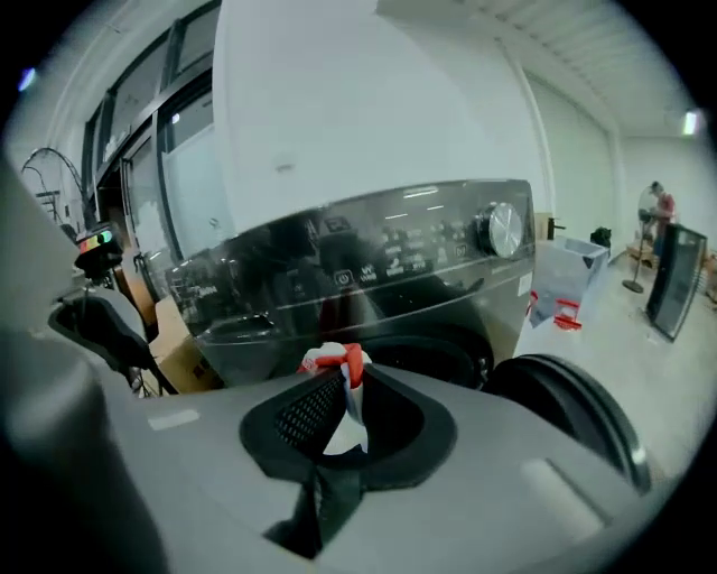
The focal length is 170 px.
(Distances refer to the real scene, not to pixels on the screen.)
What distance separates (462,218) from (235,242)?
0.846ft

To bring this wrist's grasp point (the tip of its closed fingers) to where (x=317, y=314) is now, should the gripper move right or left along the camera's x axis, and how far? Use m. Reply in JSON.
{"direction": "left", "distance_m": 0.038}

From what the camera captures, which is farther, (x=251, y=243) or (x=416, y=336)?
(x=416, y=336)

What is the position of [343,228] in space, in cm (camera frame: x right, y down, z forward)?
(-1.2, -5.5, 16.6)

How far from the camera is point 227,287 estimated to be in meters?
0.185

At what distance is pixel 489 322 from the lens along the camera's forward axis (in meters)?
0.216

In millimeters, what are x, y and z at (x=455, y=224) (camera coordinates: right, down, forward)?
(112, -66, 169)

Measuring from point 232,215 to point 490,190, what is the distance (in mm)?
1127

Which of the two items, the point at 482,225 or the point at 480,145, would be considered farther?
the point at 480,145

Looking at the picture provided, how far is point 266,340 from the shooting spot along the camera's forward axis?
0.679 feet

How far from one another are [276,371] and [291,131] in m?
1.068

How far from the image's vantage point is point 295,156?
0.743 m

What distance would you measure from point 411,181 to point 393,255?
86.7cm

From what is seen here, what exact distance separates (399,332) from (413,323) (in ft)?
0.070

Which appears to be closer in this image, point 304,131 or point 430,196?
point 430,196

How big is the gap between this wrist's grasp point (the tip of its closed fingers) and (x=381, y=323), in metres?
0.101

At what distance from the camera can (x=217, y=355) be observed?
225 mm

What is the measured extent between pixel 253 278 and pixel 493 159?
4.633ft

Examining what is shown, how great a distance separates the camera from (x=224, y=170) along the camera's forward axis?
0.719 meters

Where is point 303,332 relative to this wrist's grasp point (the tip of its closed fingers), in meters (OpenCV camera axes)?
(-0.059, 0.009, 0.096)

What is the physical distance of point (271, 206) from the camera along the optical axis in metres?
0.826

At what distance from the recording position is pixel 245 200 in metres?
0.798

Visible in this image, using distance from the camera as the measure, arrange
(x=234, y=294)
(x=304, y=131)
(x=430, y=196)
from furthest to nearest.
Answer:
1. (x=304, y=131)
2. (x=234, y=294)
3. (x=430, y=196)

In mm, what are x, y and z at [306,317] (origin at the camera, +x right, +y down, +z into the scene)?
(-59, 42, 195)

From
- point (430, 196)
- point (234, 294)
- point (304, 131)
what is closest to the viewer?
point (430, 196)

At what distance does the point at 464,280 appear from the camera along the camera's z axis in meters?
0.189

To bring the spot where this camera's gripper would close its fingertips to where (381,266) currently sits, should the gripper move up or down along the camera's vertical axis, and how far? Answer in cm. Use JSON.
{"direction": "up", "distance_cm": 7.1}
